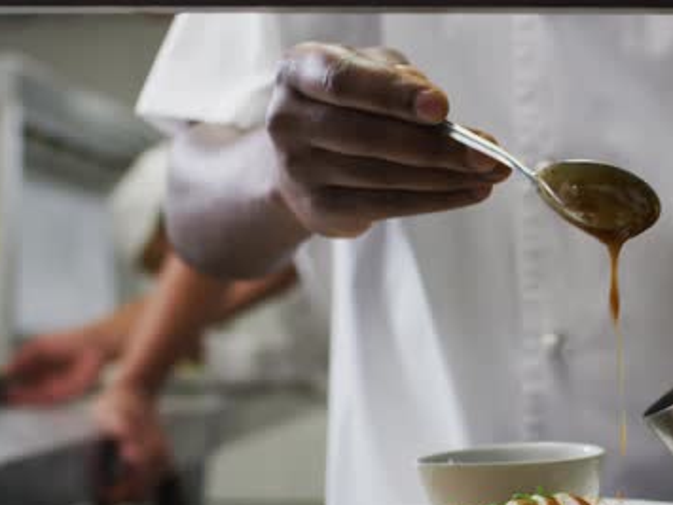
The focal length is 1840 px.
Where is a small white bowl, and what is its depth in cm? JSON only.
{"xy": [509, 473], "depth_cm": 105.3}
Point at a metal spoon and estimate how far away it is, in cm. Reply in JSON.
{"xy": [581, 190], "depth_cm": 97.3}
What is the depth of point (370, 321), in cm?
140.9
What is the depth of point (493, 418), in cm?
136.8
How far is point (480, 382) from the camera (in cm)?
136.6
